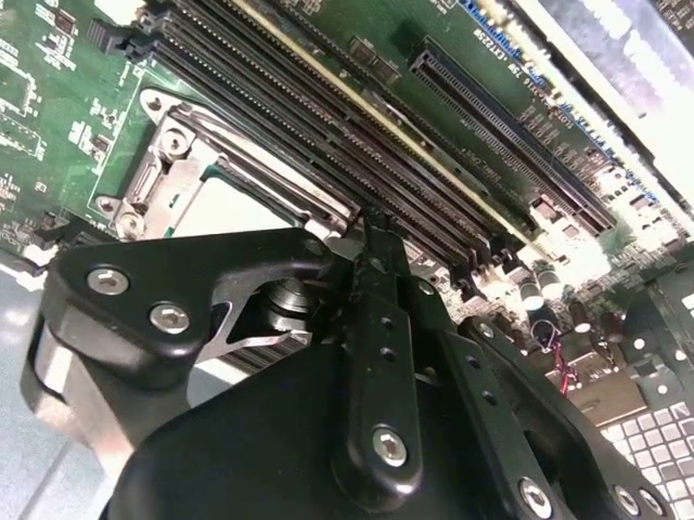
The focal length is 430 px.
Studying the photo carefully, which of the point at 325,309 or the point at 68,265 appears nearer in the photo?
the point at 68,265

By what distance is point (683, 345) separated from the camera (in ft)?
0.504

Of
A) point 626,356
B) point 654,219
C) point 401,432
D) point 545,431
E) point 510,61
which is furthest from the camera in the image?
point 626,356

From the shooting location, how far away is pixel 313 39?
0.123m

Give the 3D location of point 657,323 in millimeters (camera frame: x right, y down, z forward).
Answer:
(125, 26, 169)

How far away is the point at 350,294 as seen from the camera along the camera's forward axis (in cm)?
10.6

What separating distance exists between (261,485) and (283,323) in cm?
5.4

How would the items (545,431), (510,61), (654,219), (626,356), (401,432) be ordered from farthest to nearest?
(626,356), (654,219), (510,61), (545,431), (401,432)

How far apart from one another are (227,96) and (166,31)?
0.080 ft

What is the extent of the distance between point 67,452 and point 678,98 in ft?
0.733

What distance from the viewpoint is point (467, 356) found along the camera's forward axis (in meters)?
0.091

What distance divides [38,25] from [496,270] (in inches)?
6.79

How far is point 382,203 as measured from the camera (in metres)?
0.160

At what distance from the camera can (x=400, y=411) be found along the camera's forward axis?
6.9cm

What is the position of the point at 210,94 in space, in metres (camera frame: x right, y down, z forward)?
(-0.043, -0.053, 0.139)

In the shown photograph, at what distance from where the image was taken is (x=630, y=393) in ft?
0.567

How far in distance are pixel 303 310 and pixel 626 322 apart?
15.1 cm

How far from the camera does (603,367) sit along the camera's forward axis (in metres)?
0.185

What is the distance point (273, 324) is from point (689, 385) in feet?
0.516

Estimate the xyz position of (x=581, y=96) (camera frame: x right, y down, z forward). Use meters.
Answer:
(0.035, -0.024, 0.063)

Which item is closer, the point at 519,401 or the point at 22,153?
the point at 519,401

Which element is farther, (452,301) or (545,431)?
(452,301)

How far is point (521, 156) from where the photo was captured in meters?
0.133
